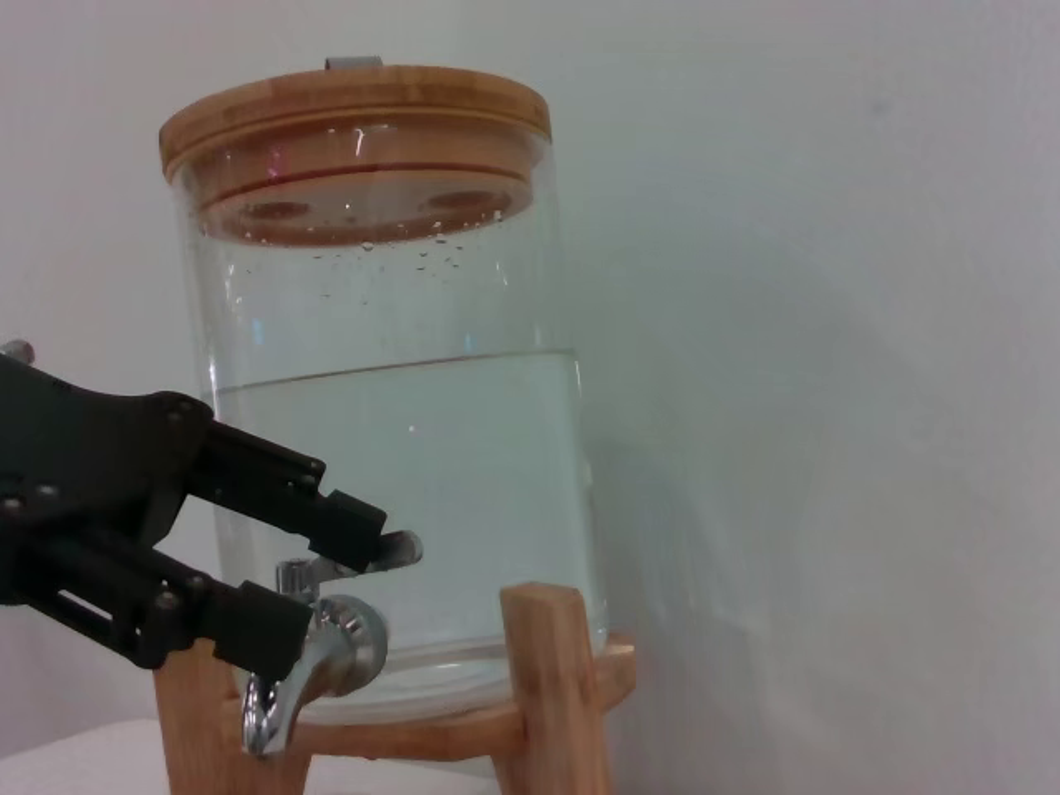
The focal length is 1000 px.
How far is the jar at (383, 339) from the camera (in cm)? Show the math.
Actual size ≈ 22.1 cm
Edges: (345, 70), (437, 713)
Apparent size = √((437 - 345)² + (713 - 70)²) = 650 px
Distance from the camera = focal length · actual size / apparent size = 1000 · 22.1 / 650 = 34.0 cm
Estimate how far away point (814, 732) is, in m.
0.458
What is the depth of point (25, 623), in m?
0.919
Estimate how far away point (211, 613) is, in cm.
23.9
